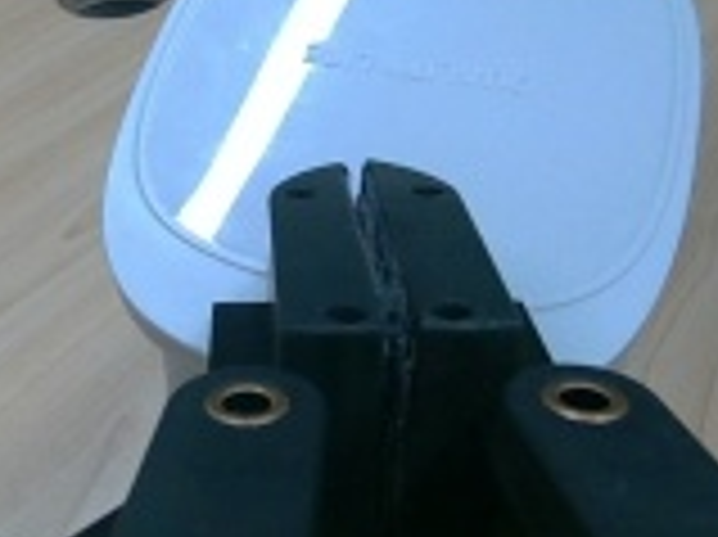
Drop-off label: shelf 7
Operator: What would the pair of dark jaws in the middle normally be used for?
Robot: Gripping and picking things up
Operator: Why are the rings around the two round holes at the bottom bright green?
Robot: They aren't green; the rings are a brassy, bronze-like colour.
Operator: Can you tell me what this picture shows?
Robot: A dark two-fingered gripper with its jaws nearly closed is held over a smooth, pale bluish-white rounded object with a shiny streak of reflected light, above a wood-look surface.
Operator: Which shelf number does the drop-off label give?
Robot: Shelf 7
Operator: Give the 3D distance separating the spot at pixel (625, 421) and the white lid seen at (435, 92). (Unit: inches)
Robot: 2.6 in
